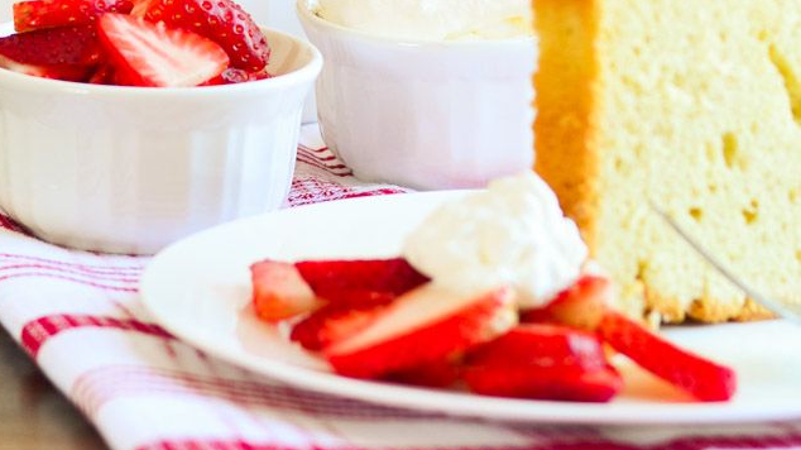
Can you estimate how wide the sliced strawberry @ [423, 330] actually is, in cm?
1.6
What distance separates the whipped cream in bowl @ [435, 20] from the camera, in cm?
70.7
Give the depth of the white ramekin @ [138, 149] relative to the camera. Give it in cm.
65.4
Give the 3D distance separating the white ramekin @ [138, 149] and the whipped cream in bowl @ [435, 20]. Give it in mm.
100
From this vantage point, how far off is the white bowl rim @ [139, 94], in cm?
64.5
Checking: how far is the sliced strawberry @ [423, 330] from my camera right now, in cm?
53.5
